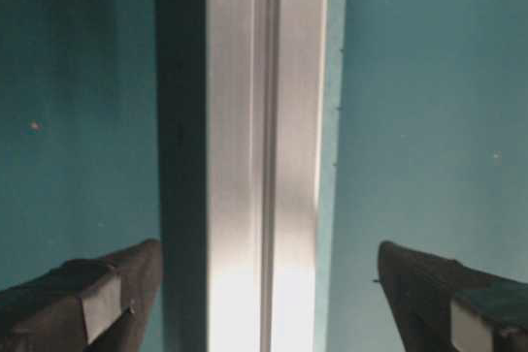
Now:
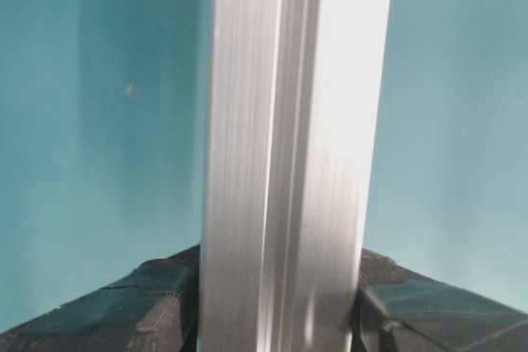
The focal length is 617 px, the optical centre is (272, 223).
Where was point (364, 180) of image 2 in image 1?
moved
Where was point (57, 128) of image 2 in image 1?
out of view
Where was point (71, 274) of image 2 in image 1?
out of view
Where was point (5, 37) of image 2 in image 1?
out of view
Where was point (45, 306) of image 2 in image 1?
out of view
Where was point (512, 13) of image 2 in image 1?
out of view
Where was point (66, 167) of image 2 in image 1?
out of view
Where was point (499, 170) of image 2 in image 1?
out of view
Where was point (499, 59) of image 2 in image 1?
out of view
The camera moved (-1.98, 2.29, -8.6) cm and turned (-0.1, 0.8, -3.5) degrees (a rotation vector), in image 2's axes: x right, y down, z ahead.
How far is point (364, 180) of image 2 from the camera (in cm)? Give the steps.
Same point in image 1: it moved, so can't triangulate
Depth by eye ≈ 11.4 cm
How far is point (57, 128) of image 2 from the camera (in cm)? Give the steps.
Same point in image 1: out of view, so can't triangulate
Depth by eye ≈ 30.5 cm
